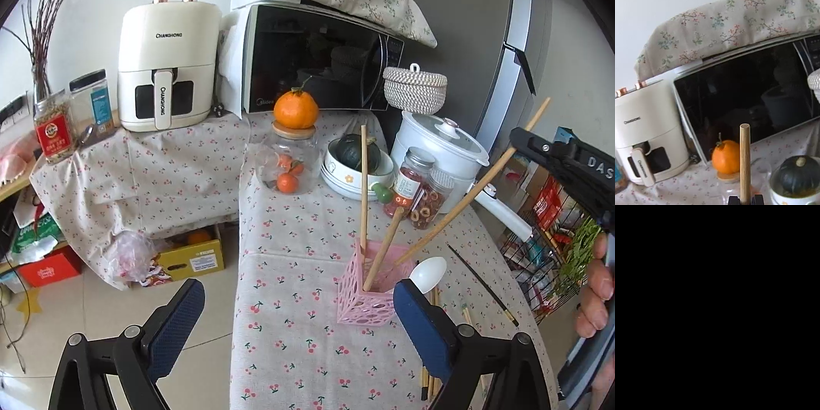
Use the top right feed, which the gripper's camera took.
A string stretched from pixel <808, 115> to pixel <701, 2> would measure 23.8 inches.
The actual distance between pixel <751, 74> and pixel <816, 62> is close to 7.6 inches.
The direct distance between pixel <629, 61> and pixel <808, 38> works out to 26.0 inches.
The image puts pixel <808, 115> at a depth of 23.9 inches.
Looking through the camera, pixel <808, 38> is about 21.9 inches away.
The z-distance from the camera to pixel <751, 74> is 22.1 inches.
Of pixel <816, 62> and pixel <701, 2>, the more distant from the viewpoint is pixel <701, 2>.
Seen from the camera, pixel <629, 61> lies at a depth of 32.2 inches.
